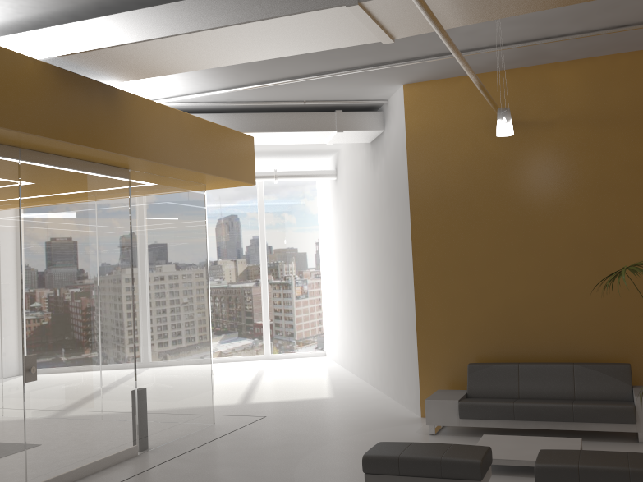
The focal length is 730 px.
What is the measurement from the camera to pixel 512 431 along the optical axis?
8.66 metres

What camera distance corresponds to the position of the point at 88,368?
7.60m

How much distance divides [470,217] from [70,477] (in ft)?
18.6

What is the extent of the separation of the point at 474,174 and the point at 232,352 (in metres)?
9.51

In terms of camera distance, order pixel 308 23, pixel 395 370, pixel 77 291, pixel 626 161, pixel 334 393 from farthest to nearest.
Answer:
pixel 334 393
pixel 395 370
pixel 626 161
pixel 77 291
pixel 308 23

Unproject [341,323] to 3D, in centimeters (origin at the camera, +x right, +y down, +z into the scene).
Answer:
(42, 174, 1544)

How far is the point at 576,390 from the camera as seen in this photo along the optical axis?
28.1 feet

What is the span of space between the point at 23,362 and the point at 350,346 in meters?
8.49

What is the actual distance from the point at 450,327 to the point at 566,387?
1652mm

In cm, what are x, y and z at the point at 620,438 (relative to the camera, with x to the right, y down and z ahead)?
(330, 218, 811)

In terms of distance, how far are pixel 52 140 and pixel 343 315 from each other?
30.5 ft

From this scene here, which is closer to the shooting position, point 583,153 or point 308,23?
point 308,23

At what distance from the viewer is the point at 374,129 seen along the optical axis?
11.1 meters

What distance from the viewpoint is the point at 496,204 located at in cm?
945

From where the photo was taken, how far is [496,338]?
940cm

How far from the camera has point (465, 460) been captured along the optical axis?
5.90m

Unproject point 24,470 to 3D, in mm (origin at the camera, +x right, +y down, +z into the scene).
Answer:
(-2739, 2110, 6699)

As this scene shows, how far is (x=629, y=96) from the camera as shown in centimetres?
891

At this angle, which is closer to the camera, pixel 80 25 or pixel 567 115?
pixel 80 25

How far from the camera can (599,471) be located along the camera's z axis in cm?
549

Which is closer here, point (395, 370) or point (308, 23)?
point (308, 23)

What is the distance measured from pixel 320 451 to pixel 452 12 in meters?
4.85

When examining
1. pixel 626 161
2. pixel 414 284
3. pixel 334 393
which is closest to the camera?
pixel 626 161
